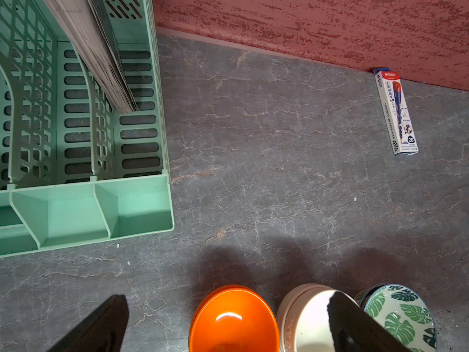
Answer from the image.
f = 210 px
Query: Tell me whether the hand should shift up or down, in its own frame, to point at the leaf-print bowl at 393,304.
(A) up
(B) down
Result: (B)
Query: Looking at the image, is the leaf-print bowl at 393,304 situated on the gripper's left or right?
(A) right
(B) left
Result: (A)
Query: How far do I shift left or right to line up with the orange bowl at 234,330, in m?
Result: 0.010 metres to the right.
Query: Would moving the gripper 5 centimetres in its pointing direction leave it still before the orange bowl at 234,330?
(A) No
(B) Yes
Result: (B)
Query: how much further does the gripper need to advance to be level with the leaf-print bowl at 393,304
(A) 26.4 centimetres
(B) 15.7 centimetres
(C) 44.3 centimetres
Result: (B)
